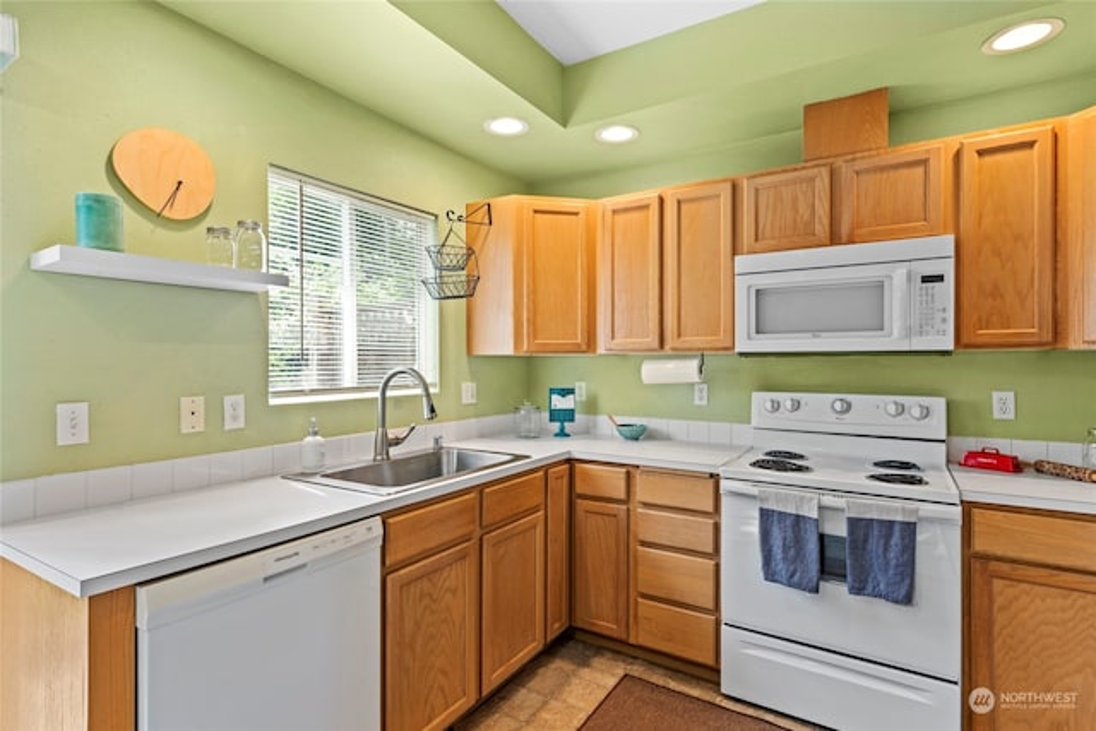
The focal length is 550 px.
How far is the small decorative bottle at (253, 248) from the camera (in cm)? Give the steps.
Edge pixels: (250, 219), (250, 270)
Physical span ~ 16.8 cm
Span in pixels = 270 - 219 = 51 px
Distance = focal length * physical span / span in pixels = 550 * 16.8 / 51 = 181.2 cm
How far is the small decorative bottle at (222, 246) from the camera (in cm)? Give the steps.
Edge pixels: (220, 226), (220, 265)
Physical span ~ 12.6 cm
Span in pixels = 265 - 226 = 39 px
Distance = focal length * physical span / span in pixels = 550 * 12.6 / 39 = 177.7 cm
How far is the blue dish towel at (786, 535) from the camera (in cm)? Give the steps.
Edge pixels: (788, 491), (788, 587)
Physical span ~ 34.6 cm
Span in pixels = 587 - 491 = 96 px
Distance = focal length * physical span / span in pixels = 550 * 34.6 / 96 = 198.2 cm
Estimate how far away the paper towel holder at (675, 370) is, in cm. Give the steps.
Edge pixels: (639, 373), (703, 370)
Physical span ~ 32.6 cm
Span in pixels = sqrt((703 - 639)**2 + (373 - 370)**2) = 64 px
Distance = focal length * physical span / span in pixels = 550 * 32.6 / 64 = 280.2 cm
